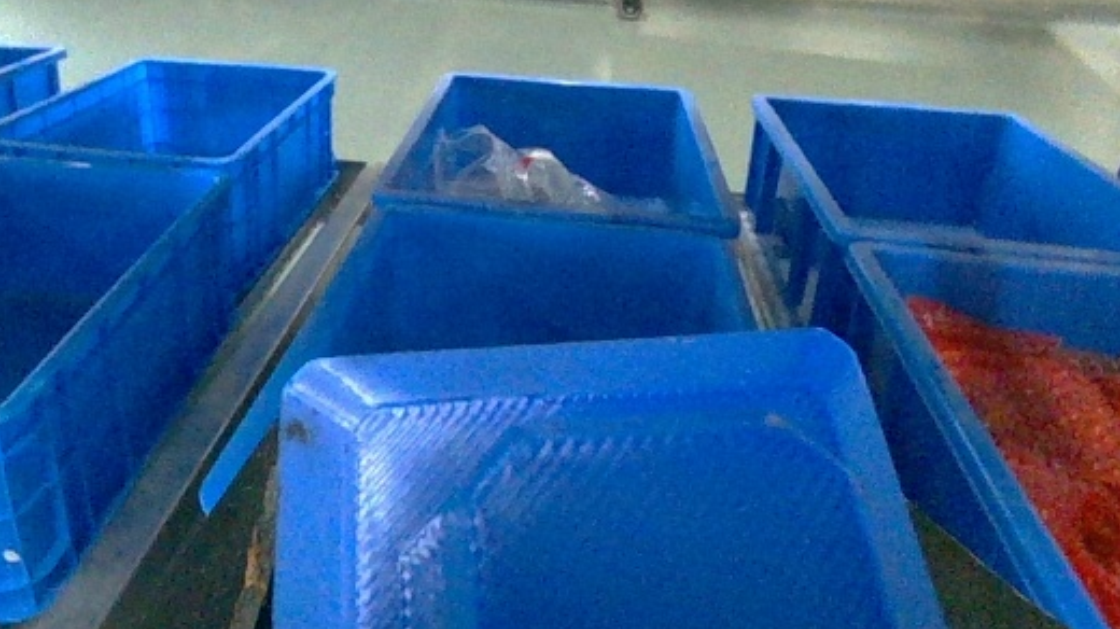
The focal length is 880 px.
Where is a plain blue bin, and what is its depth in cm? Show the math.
Location: (647, 526)
Edges: (278, 524), (910, 524)
Apparent size = 910 - 278 = 632 px
Physical size ≈ 4.7 cm
Depth = focal length · physical size / apparent size = 880 · 4.7 / 632 = 6.5 cm
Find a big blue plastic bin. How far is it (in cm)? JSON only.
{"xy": [156, 95], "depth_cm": 128.4}
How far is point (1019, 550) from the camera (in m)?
0.443
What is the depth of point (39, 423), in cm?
52.9
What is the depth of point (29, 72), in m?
1.228
